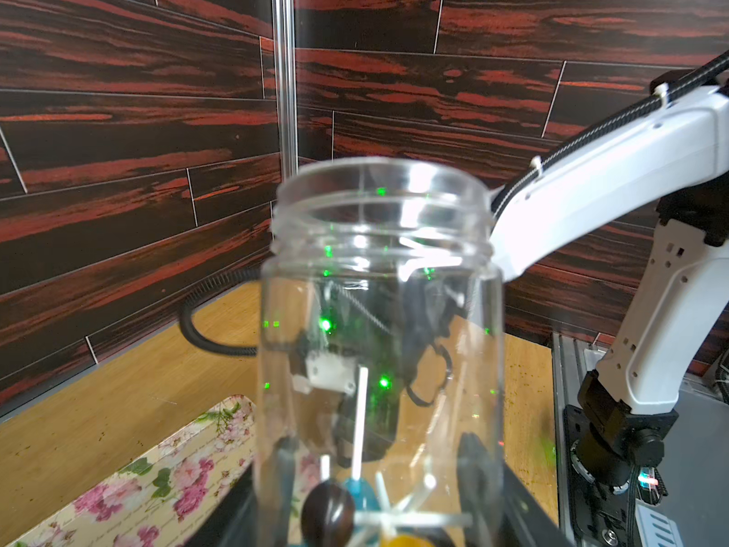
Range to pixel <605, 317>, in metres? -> The camera is 0.623 metres from pixel <605, 317>.
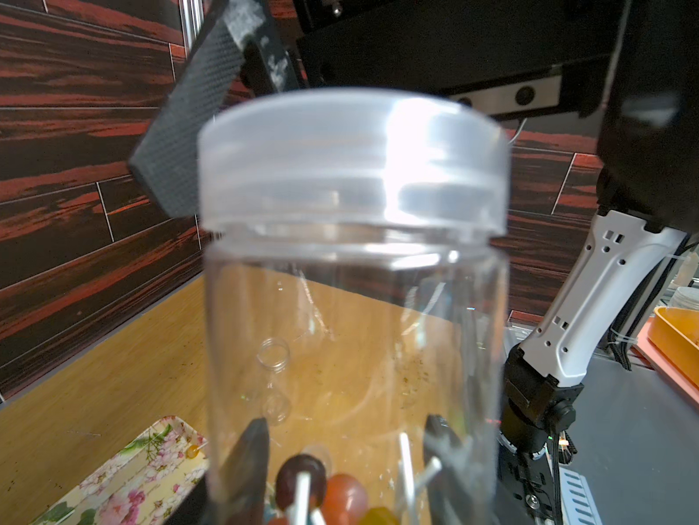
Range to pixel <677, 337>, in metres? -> The camera is 0.603 metres from pixel <677, 337>.
